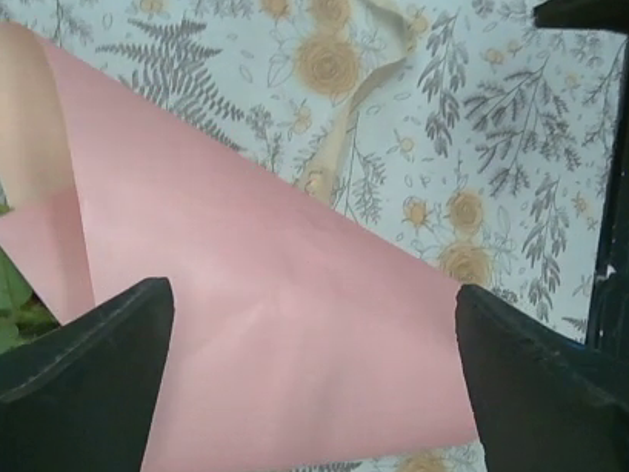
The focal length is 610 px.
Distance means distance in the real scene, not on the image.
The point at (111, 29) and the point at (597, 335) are 405 mm apart.
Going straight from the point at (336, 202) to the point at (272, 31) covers 122 mm.
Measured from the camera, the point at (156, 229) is 292 mm away.
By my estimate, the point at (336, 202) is 407 mm from the camera.
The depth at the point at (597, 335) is 452 mm.
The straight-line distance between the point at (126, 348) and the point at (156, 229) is 180 mm.
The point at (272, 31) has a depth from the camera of 402 mm.
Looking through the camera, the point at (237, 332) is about 299 mm away.
